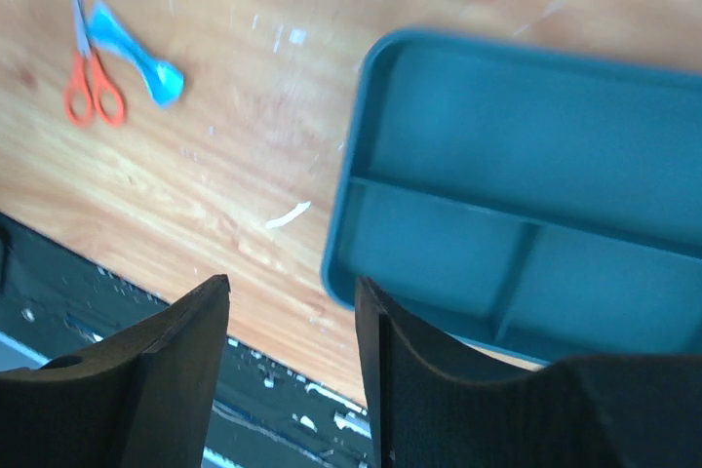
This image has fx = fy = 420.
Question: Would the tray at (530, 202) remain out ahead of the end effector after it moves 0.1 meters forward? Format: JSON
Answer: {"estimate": false}

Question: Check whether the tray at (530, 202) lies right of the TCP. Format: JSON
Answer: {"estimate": true}

